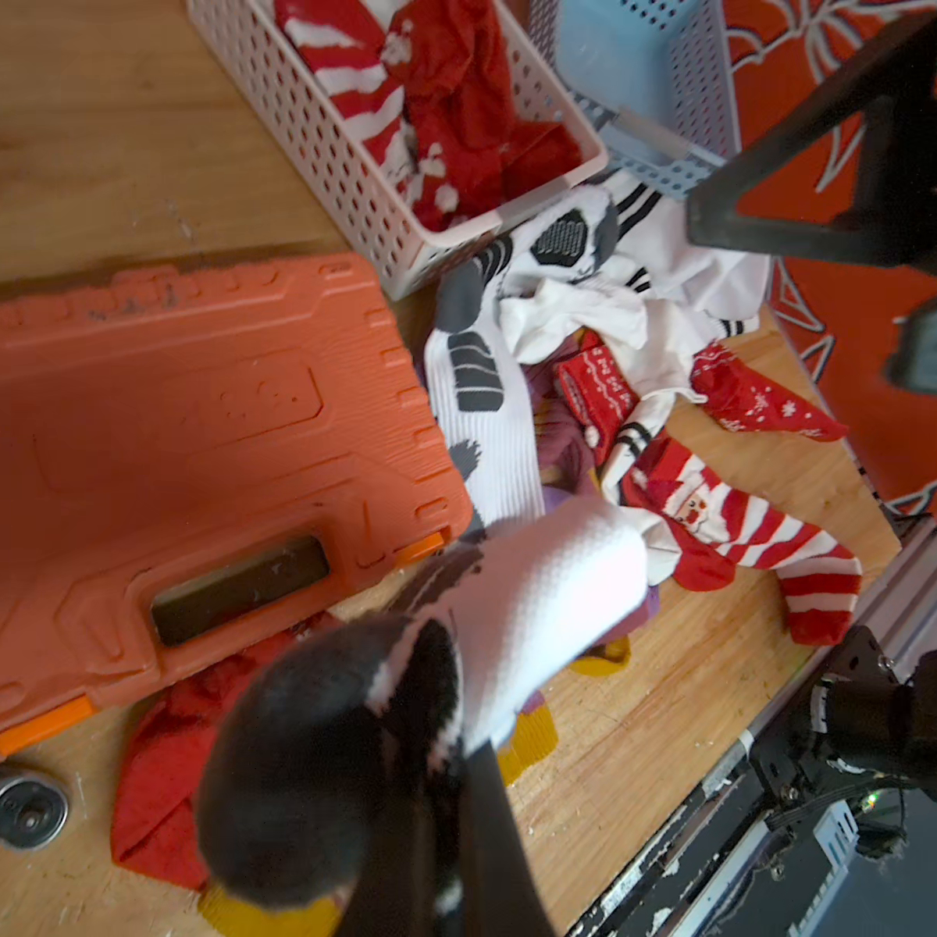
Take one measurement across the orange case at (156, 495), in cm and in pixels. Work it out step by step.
Real size ~ 19.0 cm
Edges: (107, 282), (197, 671)
Size in pixels = sqrt((197 - 107)**2 + (671 - 282)**2) = 399 px
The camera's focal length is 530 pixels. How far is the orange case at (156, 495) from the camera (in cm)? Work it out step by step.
Distance = focal length * real size / size in pixels = 530 * 19.0 / 399 = 25.2 cm
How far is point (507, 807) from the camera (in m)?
0.075
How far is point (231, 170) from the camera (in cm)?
38.5
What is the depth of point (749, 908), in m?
0.376
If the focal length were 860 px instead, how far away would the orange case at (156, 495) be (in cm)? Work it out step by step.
Distance = focal length * real size / size in pixels = 860 * 19.0 / 399 = 41.0 cm
